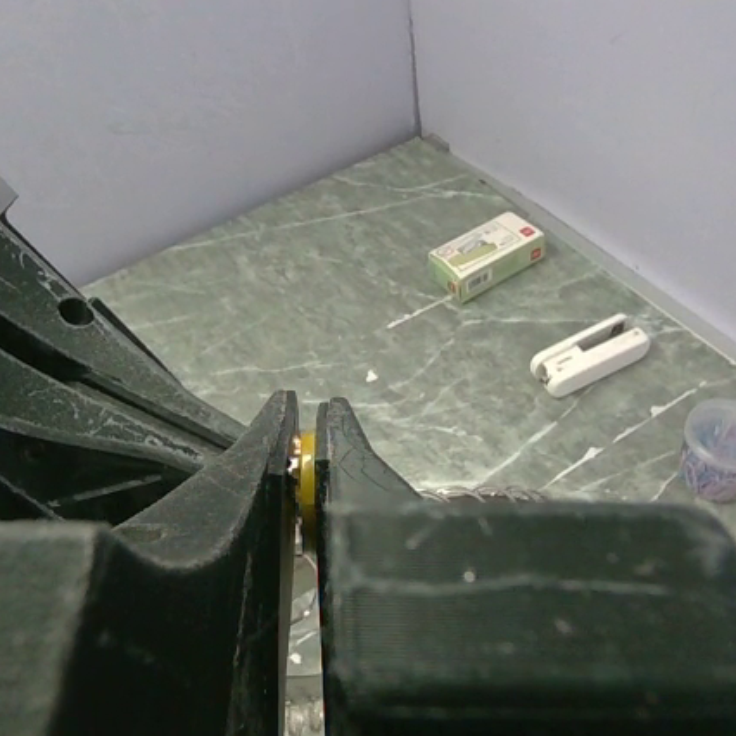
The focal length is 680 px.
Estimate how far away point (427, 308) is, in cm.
70.2
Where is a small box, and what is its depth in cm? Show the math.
Location: (501, 247)
Edges: (437, 281), (537, 229)
Apparent size = √((537 − 437)² + (281 − 229)²) = 113 px
True size ≈ 11.8 cm
Depth = focal length × true size ÷ apparent size = 680 × 11.8 ÷ 113 = 71.0 cm
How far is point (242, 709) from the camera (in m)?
0.064
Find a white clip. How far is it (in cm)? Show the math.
Location: (605, 348)
Edges: (541, 380), (641, 330)
Apparent size = √((641 − 541)² + (380 − 330)²) = 112 px
True size ≈ 10.2 cm
Depth = focal length × true size ÷ apparent size = 680 × 10.2 ÷ 112 = 61.9 cm
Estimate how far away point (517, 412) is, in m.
0.598
